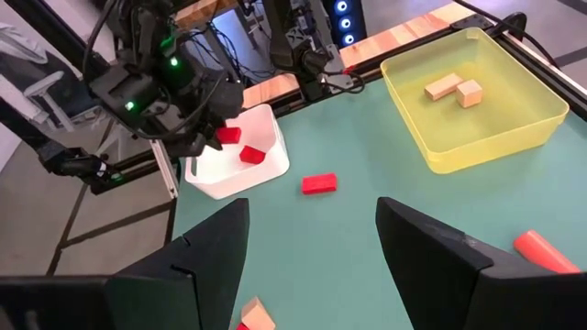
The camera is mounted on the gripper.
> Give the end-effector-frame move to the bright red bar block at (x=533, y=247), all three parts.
0.273 metres to the right, then 0.159 metres down, then 0.195 metres forward
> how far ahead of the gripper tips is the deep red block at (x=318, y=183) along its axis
~0.388 metres
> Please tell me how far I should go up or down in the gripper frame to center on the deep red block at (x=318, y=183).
0.166 metres down
